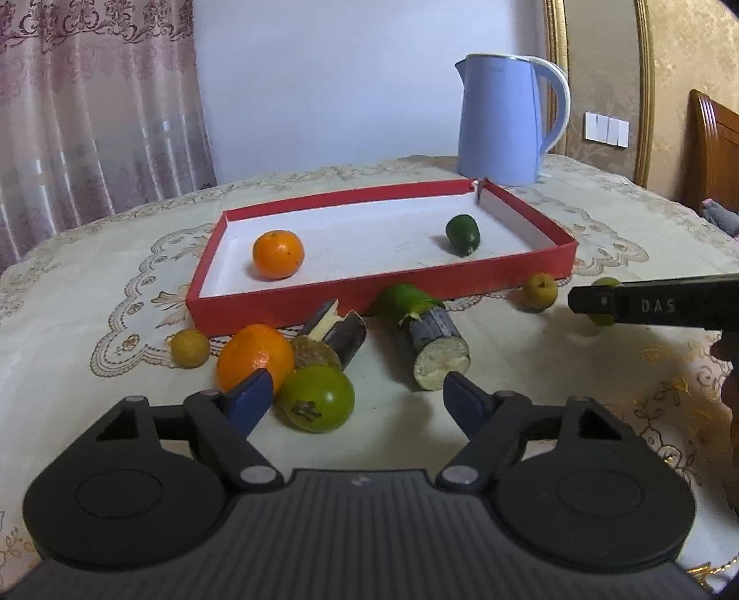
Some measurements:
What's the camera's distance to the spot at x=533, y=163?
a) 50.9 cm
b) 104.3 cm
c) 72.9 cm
a)
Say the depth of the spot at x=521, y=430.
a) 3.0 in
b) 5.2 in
a)
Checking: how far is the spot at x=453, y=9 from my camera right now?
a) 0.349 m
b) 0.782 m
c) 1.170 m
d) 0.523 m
b)
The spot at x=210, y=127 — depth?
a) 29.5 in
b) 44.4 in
b)
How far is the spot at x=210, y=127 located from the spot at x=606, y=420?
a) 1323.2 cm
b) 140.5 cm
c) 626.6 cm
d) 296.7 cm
b)
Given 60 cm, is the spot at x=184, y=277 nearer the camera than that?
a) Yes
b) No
a)
